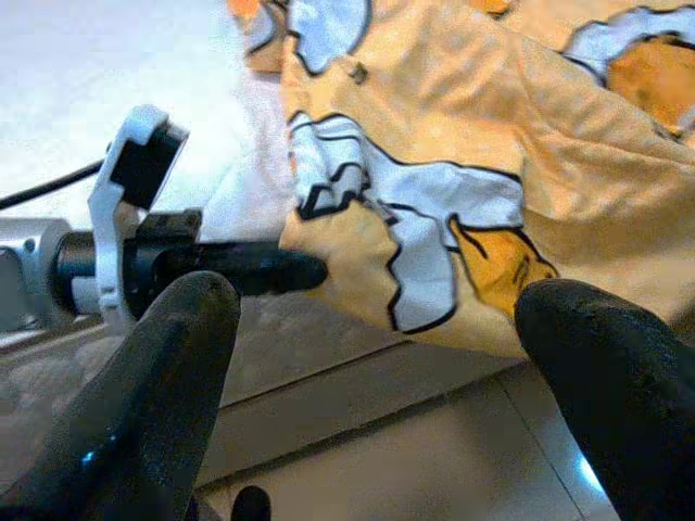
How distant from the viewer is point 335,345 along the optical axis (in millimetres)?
578

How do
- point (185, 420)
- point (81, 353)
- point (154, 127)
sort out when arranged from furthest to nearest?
point (81, 353)
point (154, 127)
point (185, 420)

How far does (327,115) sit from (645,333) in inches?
12.11

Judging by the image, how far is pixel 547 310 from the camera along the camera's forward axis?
8.8 centimetres

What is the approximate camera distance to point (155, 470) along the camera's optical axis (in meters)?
0.063

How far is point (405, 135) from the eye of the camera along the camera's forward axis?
38.6 centimetres

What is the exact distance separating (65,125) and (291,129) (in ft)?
1.237

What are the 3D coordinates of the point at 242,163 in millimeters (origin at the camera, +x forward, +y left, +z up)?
(443, 103, 96)

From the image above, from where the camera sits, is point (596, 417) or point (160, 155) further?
point (160, 155)

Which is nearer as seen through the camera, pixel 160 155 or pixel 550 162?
pixel 160 155

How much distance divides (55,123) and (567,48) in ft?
1.958

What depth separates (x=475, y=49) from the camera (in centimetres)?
39.6

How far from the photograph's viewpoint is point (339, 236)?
27.2 cm

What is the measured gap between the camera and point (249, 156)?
445mm

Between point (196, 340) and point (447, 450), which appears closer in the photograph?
point (196, 340)

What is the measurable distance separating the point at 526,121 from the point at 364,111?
0.472 feet

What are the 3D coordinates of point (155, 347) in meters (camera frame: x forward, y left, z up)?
(0.068, 0.029, -0.014)

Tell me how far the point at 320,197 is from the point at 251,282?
68 millimetres

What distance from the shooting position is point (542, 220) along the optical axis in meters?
0.382

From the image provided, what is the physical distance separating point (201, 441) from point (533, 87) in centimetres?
40.3

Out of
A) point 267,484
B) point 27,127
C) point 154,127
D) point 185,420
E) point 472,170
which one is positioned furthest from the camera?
point 267,484

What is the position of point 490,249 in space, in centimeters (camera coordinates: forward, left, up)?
(35.5, -11.7, 0.8)

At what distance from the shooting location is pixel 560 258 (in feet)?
1.316
